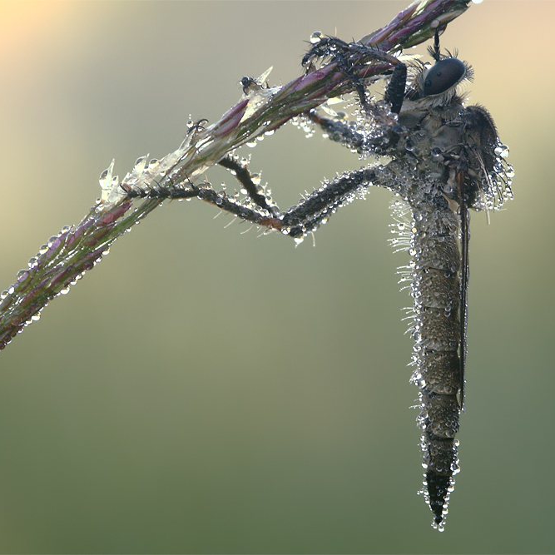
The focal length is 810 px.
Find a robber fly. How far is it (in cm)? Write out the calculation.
Position in the image: (423, 209)
Edges: (369, 49), (443, 528)
Apparent span = √((443 - 369)² + (528 - 49)²) = 485 px
Real span ≈ 2.3 cm
Depth = focal length × real span / apparent span = 810 × 2.3 / 485 = 3.8 cm
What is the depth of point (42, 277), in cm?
2.7
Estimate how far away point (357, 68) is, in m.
0.031
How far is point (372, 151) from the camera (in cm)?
3.8
